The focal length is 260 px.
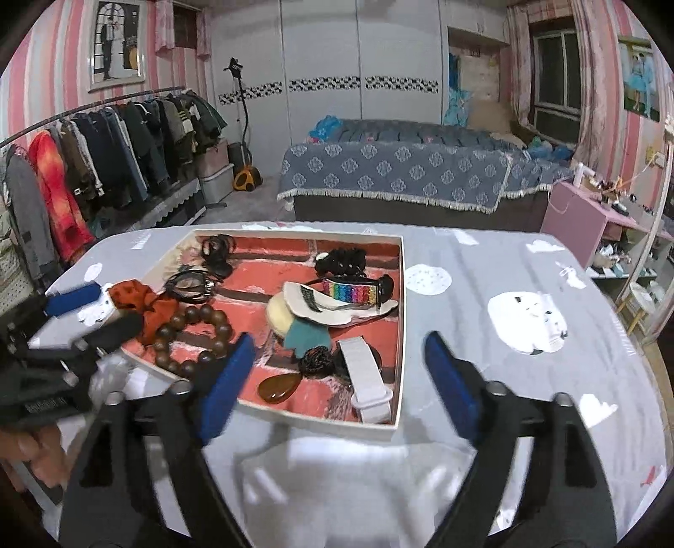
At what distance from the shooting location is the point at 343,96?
2.66 meters

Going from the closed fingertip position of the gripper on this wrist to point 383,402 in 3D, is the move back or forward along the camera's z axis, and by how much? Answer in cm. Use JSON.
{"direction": "forward", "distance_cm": 2.4}

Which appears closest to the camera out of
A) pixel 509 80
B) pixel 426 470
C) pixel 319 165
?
pixel 426 470

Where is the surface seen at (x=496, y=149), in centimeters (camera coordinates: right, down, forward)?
(148.1, -110.2, 189.2)

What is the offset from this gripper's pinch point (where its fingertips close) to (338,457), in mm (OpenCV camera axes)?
(1, 98, 21)

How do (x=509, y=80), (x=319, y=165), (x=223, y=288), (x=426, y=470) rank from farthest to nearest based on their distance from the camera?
(x=509, y=80)
(x=319, y=165)
(x=223, y=288)
(x=426, y=470)

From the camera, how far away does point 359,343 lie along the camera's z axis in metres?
0.20

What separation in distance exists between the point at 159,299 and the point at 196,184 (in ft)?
7.99

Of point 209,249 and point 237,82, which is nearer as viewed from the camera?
point 209,249

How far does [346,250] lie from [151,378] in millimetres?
277

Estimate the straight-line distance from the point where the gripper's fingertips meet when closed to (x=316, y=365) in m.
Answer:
0.09

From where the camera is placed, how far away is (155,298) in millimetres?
245

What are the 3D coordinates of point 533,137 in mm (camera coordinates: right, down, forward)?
(2138, -1412, 1939)

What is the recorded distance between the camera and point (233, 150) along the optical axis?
2.77 metres

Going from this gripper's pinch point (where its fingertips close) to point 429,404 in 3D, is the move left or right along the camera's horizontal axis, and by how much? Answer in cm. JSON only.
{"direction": "right", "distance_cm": 7.2}

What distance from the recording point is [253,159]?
3172 millimetres

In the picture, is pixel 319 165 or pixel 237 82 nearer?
pixel 319 165

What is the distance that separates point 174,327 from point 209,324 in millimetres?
42

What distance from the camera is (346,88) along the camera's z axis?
102.35 inches

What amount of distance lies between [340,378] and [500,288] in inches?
8.57

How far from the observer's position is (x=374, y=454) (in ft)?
0.49

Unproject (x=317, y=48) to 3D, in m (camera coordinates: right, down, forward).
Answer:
(-0.228, -2.634, 2.294)

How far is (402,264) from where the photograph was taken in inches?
11.14

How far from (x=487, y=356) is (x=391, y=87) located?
3284 millimetres

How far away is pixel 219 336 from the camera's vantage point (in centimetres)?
22.9

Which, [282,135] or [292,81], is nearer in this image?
[292,81]

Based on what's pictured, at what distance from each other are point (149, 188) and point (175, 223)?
523mm
